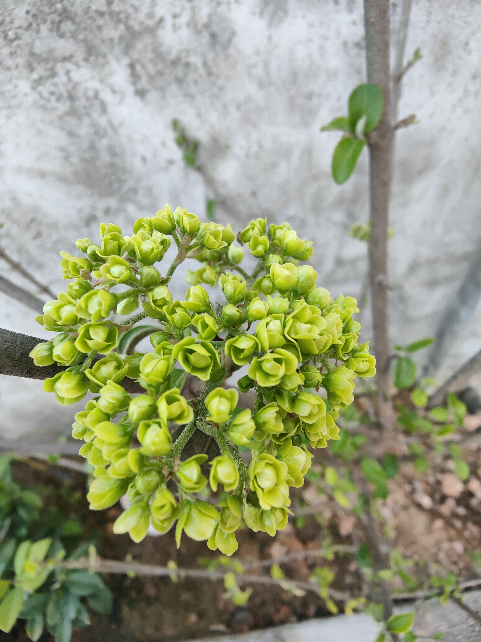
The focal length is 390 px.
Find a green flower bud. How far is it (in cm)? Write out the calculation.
Position in the image: (305, 329)
Edges: (297, 301), (313, 356)
Apparent span = sqrt((313 - 297)**2 + (356 - 301)**2) = 57 px
Real span ~ 1.4 cm
Distance = focal length * real span / apparent span = 390 * 1.4 / 57 = 9.6 cm
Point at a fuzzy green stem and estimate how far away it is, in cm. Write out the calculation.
Position in the image: (183, 440)
Edges: (172, 458), (195, 417)
Apparent span = sqrt((195 - 172)**2 + (458 - 417)**2) = 47 px
Real span ~ 1.2 cm
Distance = focal length * real span / apparent span = 390 * 1.2 / 47 = 10.0 cm
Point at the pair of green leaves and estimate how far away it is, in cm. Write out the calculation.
Position in the image: (355, 129)
Edges: (335, 180), (372, 84)
Apparent span = sqrt((372 - 335)**2 + (180 - 84)**2) = 103 px
Real span ~ 4.8 cm
Distance = focal length * real span / apparent span = 390 * 4.8 / 103 = 18.2 cm
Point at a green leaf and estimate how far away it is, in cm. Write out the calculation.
Position in the image: (365, 106)
Edges: (353, 133), (372, 84)
Apparent span = sqrt((372 - 353)**2 + (133 - 84)**2) = 53 px
Real span ~ 2.3 cm
Distance = focal length * real span / apparent span = 390 * 2.3 / 53 = 16.9 cm
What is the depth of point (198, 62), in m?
0.211
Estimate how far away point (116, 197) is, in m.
0.250
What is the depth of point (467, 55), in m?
0.220
